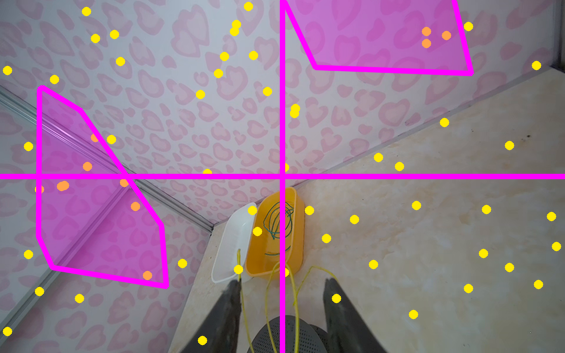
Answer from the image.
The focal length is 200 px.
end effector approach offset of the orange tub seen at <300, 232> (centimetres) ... 34.6
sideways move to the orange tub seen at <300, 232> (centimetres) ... 5.7 right
